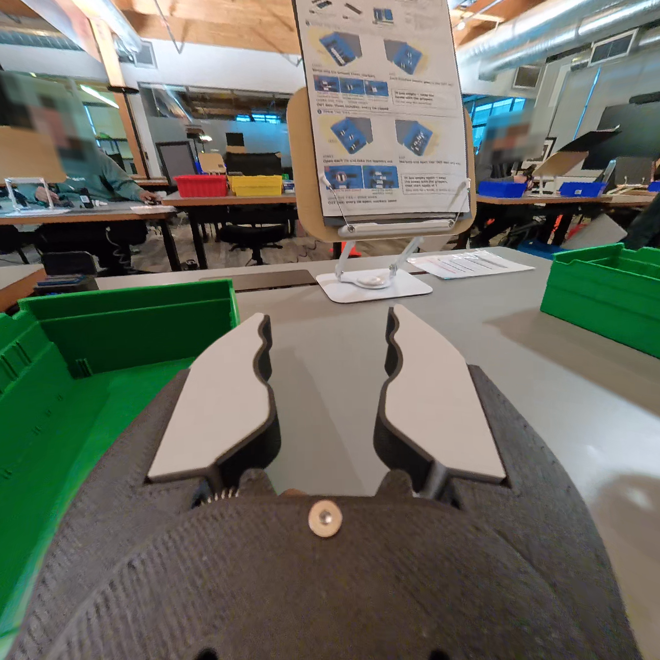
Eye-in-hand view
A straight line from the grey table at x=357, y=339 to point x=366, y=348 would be 25 millimeters long.
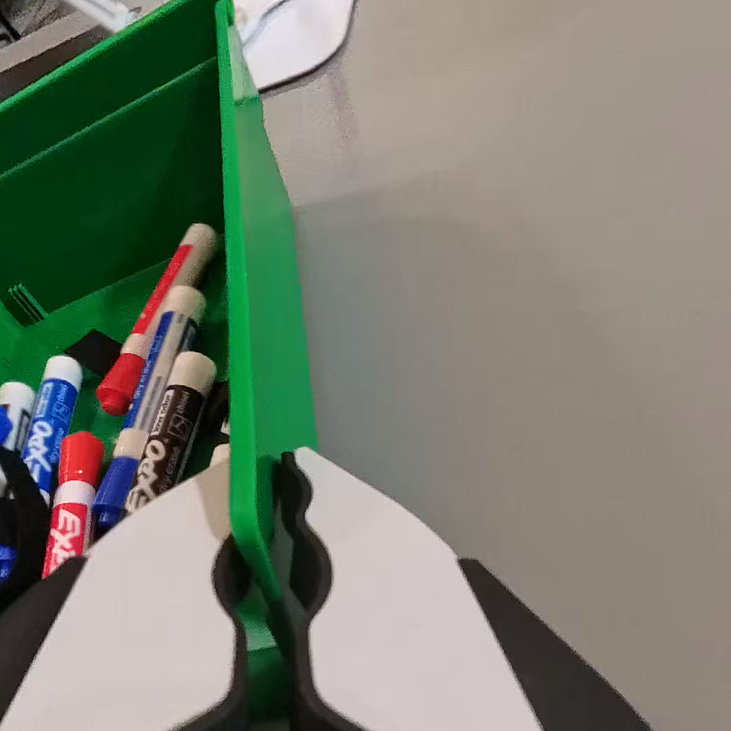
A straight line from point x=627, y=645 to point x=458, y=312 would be 144 millimeters long.
